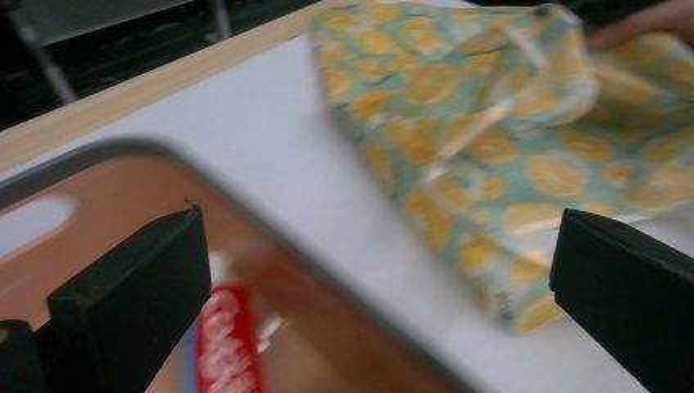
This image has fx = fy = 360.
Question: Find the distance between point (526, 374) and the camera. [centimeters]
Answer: I'd say 20.4 cm.

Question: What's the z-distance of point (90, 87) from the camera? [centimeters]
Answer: Close to 155.1 cm.

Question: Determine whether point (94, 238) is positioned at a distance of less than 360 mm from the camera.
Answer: yep

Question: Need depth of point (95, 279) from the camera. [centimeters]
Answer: It's 5.9 cm away.

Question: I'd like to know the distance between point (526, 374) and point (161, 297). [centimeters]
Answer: 21.2 cm

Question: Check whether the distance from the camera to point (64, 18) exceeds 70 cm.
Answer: yep

